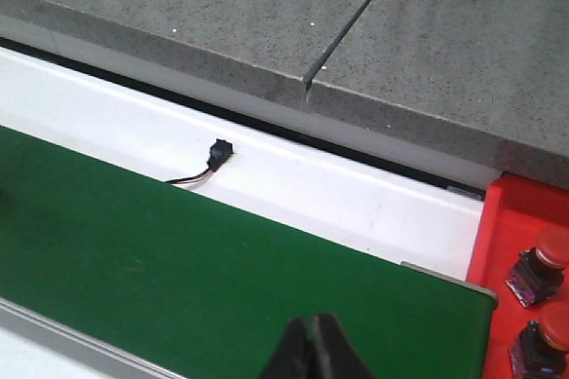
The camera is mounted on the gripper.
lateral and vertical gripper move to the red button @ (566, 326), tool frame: right 0.18 m, down 0.12 m
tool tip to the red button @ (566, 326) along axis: 0.20 m
